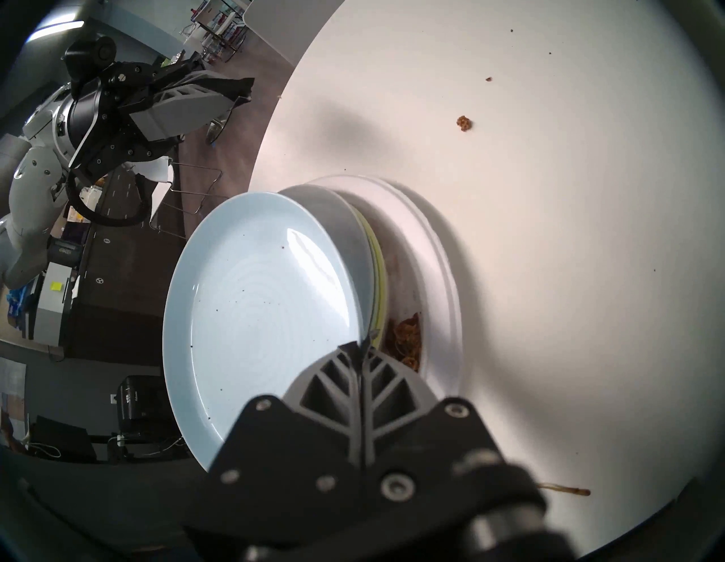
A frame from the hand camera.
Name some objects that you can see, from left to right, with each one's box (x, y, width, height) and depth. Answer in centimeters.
1. white plate: [163, 193, 199, 277]; 18.6 cm
2. white plate: [279, 184, 96, 157]; 16.7 cm
3. white plate: [310, 175, 153, 224]; 15.3 cm
4. brown food scrap: [384, 313, 38, 59]; 15.9 cm

